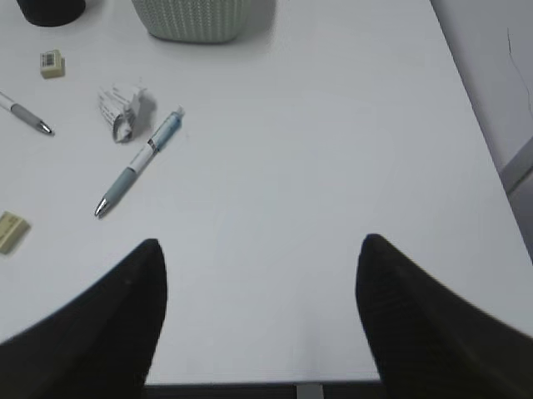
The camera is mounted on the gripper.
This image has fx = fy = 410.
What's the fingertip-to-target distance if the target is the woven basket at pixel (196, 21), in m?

0.418

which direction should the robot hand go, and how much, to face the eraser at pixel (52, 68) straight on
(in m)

left by 0.229, then up by 0.001

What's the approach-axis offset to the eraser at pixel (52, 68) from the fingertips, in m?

0.379

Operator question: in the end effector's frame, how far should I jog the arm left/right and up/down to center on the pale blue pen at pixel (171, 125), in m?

left by 0.092, then down by 0.048

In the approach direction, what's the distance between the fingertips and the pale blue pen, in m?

0.320

